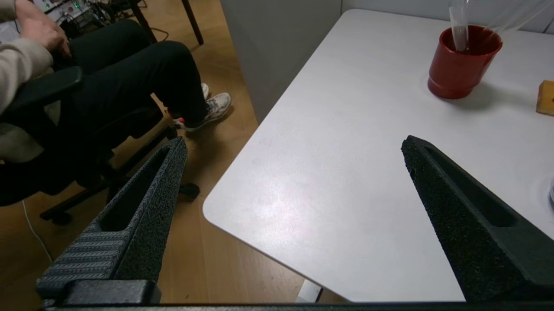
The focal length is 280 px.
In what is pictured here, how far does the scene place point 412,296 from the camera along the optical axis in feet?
1.03

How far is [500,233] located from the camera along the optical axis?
0.239 ft

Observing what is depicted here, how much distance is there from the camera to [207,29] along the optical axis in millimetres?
2327

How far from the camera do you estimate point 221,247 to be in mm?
1175

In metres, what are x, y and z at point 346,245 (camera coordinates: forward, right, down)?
(0.359, 0.094, 0.120)

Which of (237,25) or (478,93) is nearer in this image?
(478,93)

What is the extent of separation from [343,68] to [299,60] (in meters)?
0.41

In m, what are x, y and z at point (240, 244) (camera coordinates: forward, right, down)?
(1.123, -0.136, 0.368)

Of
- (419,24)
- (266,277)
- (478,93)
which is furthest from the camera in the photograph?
(266,277)

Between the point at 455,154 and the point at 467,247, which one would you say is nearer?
the point at 467,247

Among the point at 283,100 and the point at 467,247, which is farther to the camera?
the point at 283,100

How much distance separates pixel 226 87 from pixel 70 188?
106.7cm

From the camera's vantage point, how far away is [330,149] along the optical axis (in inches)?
17.65

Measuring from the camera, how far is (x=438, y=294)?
31.1cm

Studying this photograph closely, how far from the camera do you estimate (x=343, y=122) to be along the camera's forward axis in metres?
0.47

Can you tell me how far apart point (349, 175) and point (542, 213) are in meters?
0.23

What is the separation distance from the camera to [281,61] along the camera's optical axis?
0.98 m

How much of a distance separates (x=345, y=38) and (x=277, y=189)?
38.3cm

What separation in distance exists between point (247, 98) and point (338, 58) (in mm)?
1203

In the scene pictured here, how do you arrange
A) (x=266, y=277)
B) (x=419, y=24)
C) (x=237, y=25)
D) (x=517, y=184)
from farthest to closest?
(x=266, y=277) → (x=237, y=25) → (x=419, y=24) → (x=517, y=184)

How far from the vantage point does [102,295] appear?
6.1 centimetres

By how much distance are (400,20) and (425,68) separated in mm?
165

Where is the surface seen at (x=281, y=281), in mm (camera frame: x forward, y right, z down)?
(1057, 28, 487)
